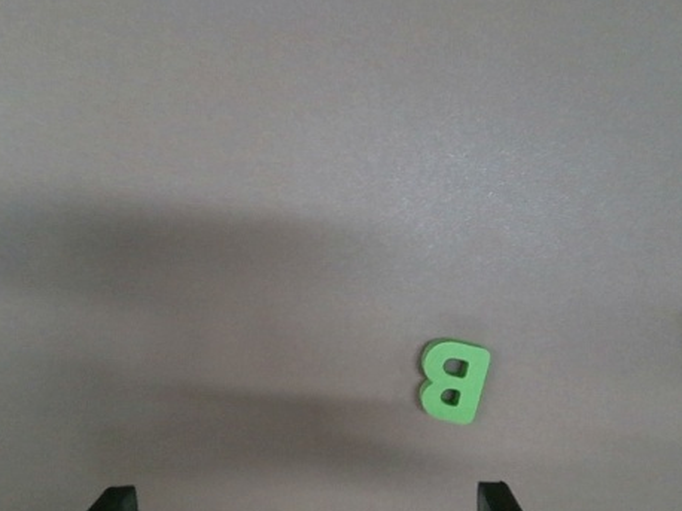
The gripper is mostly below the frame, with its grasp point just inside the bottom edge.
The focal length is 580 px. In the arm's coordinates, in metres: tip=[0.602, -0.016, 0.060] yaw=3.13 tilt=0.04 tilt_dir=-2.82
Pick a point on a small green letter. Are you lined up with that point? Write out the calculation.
Small green letter: pixel (454, 367)
Where the gripper would land: (311, 419)
Offset right in the image ~ 0.057 m
Offset up in the image ~ 0.020 m
Image right, in the arm's axes = (cos(yaw), sin(yaw)) = (cos(3.13), sin(3.13)) = (-1.000, 0.012)
Image up, in the arm's axes = (-sin(yaw), cos(yaw)) = (-0.012, -1.000)
Move = offset right * image right + offset up * image up = 0.057 * (-1.000, 0.012) + 0.020 * (-0.012, -1.000) = (-0.057, -0.019) m
Goal = tip + move = (0.602, -0.016) + (-0.057, -0.019) = (0.545, -0.035) m
Distance to move = sqrt((-0.057)**2 + (-0.019)**2) = 0.060 m
Lined up (within 0.02 m)? 0.060 >= 0.02, so no
